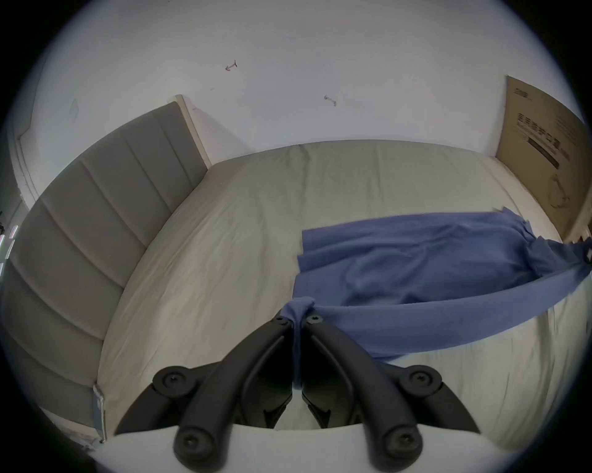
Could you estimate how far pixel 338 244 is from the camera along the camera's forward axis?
258 mm

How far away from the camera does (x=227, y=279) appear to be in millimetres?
275

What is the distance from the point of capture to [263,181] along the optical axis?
47.4 centimetres

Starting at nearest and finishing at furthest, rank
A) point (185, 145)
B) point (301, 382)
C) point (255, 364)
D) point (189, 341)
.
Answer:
point (255, 364)
point (301, 382)
point (189, 341)
point (185, 145)

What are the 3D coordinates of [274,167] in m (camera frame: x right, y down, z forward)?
(-0.070, -0.222, 0.526)

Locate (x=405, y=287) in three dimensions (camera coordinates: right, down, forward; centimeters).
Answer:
(13.8, 6.4, 18.9)

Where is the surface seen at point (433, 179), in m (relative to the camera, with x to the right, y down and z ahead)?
(0.361, -0.153, 0.353)

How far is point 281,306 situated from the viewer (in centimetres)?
22.7

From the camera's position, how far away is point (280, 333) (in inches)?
3.06

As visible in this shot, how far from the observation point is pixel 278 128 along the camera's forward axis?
1.990 ft

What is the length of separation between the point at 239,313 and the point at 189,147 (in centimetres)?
68.5

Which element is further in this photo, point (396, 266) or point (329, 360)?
point (396, 266)

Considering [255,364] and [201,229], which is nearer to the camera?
[255,364]

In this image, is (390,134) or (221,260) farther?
(390,134)

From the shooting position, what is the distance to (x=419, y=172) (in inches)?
15.05

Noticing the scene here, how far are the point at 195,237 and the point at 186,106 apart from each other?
2.065 ft

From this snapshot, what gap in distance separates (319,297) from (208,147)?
2.626 ft

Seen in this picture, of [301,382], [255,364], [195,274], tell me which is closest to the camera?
[255,364]

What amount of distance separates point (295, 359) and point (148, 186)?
23.86 inches

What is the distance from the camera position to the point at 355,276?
217mm

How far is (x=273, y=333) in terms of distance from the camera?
77mm

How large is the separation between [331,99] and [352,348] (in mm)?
706

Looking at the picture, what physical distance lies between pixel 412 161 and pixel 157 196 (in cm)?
80.5
